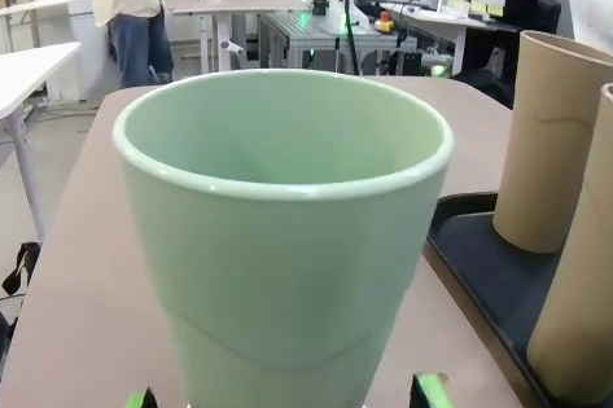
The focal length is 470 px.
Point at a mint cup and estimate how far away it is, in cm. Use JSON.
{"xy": [287, 292], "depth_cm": 10.1}
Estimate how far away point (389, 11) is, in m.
2.168
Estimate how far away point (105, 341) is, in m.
0.259
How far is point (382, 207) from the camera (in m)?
0.093
